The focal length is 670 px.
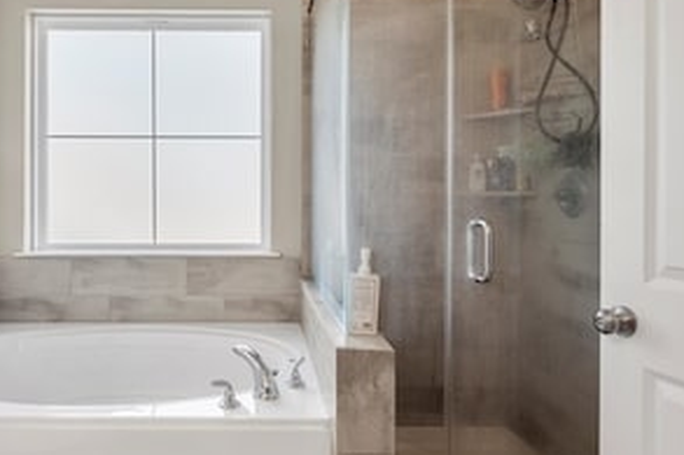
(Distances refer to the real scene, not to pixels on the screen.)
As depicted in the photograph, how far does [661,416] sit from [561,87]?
38.7 inches

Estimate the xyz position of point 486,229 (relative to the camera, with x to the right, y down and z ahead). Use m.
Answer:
(0.40, 0.00, 1.98)

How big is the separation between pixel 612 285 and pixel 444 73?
0.79 metres

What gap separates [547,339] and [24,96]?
2.29 m

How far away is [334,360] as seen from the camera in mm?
1701

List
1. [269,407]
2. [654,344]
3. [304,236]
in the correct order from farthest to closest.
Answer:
[304,236] → [269,407] → [654,344]

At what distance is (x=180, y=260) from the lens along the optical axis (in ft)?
9.52

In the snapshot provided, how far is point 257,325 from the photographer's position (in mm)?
2922

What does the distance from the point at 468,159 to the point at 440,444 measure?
81 centimetres

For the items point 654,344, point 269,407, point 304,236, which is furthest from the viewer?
point 304,236

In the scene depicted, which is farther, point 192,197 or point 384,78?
point 192,197

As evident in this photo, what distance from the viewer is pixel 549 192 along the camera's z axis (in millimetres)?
2009

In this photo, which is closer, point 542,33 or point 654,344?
point 654,344

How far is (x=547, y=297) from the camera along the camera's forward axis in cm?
203

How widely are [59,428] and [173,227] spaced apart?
58.2 inches

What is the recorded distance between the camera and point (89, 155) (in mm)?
2937

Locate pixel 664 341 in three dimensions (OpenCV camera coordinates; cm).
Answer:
(58, 21, 132)

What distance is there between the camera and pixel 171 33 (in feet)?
9.66

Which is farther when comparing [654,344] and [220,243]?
[220,243]

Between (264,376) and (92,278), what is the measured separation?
4.19 feet

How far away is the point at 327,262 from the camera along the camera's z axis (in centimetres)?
231

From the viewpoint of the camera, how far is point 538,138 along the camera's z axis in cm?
199

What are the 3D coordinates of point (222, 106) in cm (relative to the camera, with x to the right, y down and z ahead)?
(-55, -56, 301)
